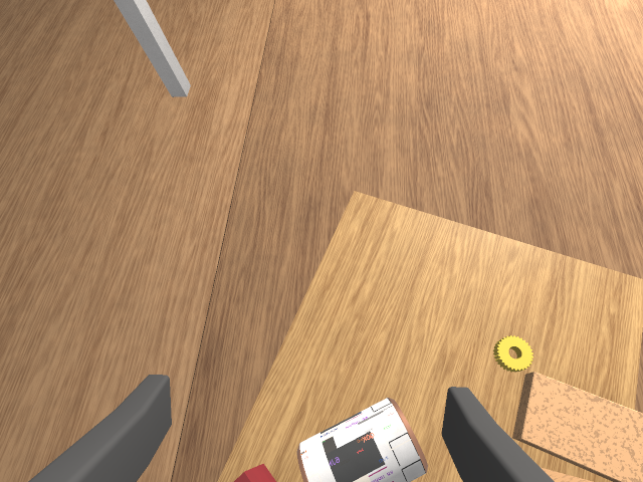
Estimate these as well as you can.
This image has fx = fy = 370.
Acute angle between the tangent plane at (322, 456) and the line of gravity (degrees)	61 deg
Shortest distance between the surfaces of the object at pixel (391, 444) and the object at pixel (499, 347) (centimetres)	12.9 cm
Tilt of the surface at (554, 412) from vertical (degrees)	90 deg
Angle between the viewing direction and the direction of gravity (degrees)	27 deg
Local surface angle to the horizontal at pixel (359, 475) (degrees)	15 deg
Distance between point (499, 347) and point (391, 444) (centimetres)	17.2 cm
